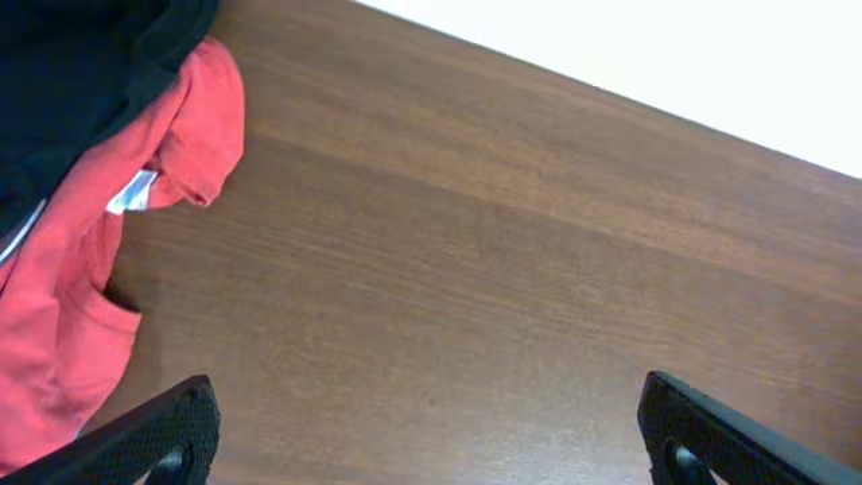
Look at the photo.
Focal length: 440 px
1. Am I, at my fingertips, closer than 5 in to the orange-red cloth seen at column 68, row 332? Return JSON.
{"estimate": false}
